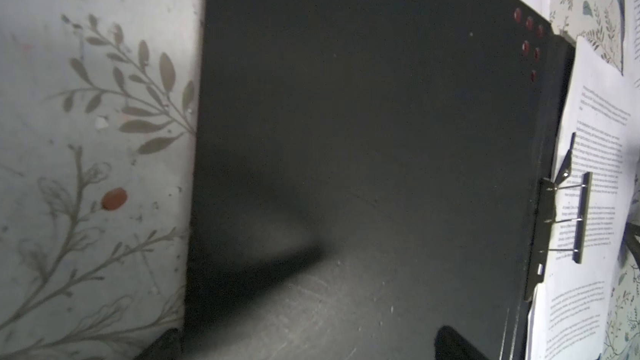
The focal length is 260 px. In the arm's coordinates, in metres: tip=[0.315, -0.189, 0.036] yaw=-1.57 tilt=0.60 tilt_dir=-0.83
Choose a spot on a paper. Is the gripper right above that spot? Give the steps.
Paper: at (604, 105)
Spot straight below the gripper: (282, 314)
Error right in the picture: about 0.347 m
Error up in the picture: about 0.124 m
Picture right, in the arm's axes = (cos(yaw), sin(yaw)) = (cos(-1.57), sin(-1.57)) = (0.001, -1.000)
Picture up, in the arm's axes = (-sin(yaw), cos(yaw)) = (1.000, 0.001)
Move = error right * picture right + error up * picture up = 0.347 * (0.001, -1.000) + 0.124 * (1.000, 0.001) = (0.124, -0.347) m
Goal = tip + move = (0.315, -0.189) + (0.124, -0.347) = (0.439, -0.536) m
Distance to move = sqrt(0.124^2 + (-0.347)^2) = 0.368 m
Lined up (within 0.02 m)? 0.368 >= 0.02, so no
